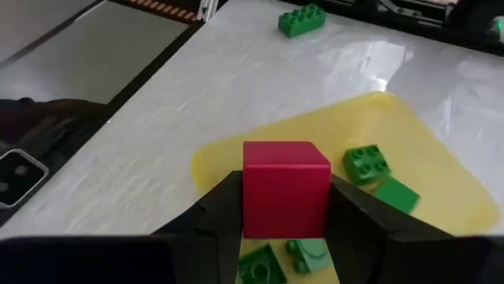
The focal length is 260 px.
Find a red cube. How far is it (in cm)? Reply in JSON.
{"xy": [286, 166], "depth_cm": 8.9}
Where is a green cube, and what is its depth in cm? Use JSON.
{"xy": [302, 20], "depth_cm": 37.0}
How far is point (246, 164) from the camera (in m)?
0.090
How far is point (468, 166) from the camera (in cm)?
26.3
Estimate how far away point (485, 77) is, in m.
0.333
